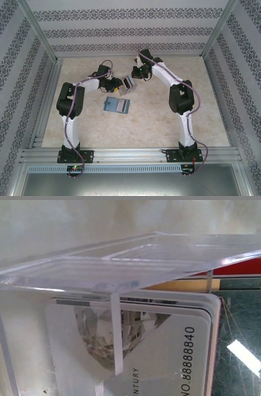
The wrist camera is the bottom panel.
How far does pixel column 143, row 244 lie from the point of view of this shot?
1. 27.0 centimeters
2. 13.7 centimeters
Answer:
2.
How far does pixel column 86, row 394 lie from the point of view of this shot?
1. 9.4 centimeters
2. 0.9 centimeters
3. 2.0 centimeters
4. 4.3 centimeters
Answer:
1.
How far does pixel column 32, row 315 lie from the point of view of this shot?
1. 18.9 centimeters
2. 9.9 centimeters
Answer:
2.
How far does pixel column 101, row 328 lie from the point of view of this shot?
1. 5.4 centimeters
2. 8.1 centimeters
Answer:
2.
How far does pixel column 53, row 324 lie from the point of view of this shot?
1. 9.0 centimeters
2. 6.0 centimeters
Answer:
1.
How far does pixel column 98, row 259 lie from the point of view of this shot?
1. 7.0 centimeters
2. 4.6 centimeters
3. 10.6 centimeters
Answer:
3.
